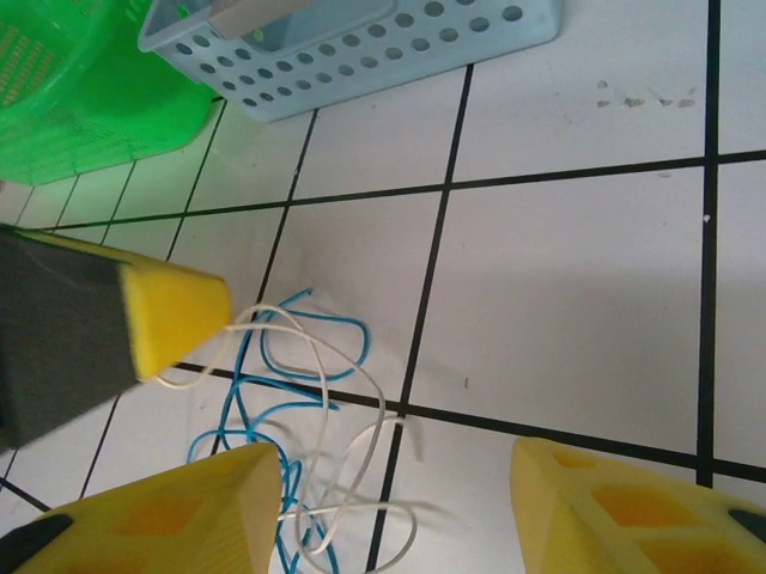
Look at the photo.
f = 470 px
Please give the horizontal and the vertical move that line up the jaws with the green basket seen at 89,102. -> 18.2cm left, 4.9cm up.
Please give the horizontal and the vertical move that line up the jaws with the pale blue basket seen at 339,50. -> 2.4cm left, 7.5cm up.
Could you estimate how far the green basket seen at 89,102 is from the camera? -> Approx. 28.5cm.
